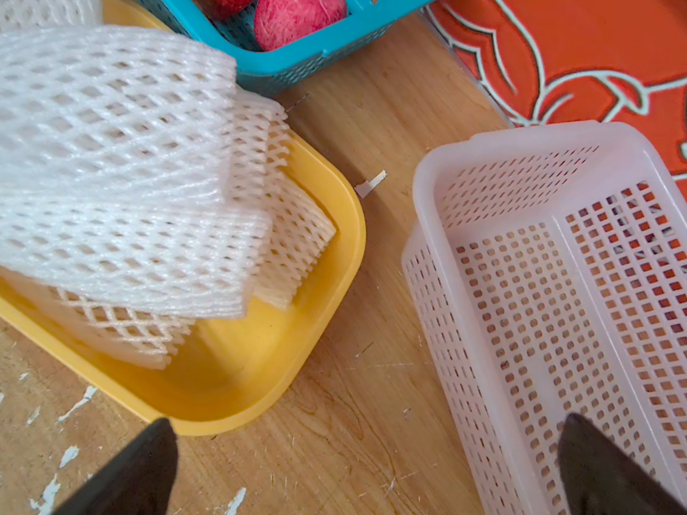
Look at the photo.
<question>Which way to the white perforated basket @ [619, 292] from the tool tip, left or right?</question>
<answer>right</answer>
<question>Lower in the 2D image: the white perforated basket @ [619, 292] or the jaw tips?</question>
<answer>the jaw tips</answer>
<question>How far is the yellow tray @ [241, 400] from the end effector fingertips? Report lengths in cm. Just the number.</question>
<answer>15.0</answer>
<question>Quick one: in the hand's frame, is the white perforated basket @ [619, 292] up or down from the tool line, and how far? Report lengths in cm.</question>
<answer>down 15.8</answer>
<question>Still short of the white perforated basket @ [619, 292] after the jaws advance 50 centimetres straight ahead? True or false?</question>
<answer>false</answer>
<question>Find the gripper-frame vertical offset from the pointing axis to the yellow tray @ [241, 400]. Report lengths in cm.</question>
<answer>down 9.8</answer>
